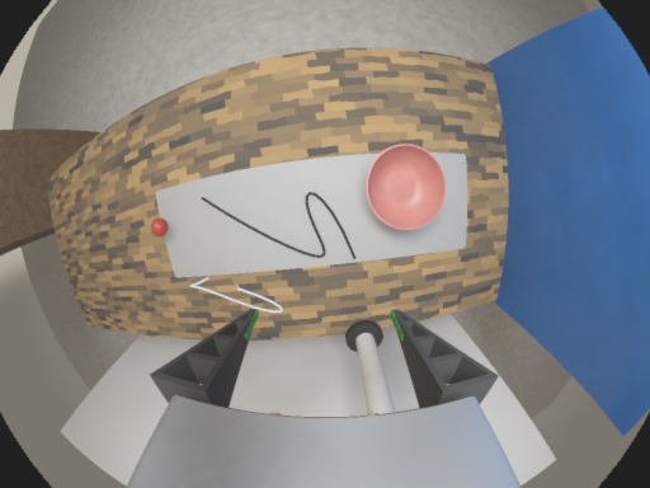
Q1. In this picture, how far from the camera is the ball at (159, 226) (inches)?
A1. 15.7

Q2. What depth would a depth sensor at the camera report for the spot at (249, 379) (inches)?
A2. 25.5

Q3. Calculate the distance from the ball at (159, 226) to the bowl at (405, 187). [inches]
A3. 20.4

